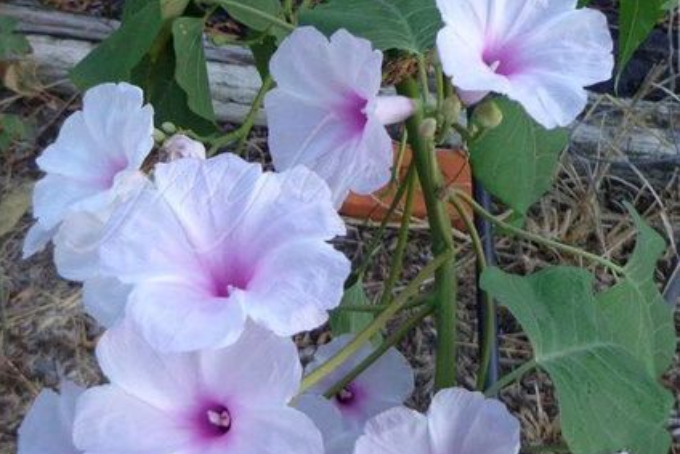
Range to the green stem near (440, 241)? approximately 103.1 cm
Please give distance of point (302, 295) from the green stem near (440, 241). approximately 17.9 cm
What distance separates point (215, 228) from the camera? approximately 89.5 cm
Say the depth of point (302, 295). approximately 86.8 cm
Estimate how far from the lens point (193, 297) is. approximately 87.7 cm
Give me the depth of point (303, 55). approximately 96.4 cm
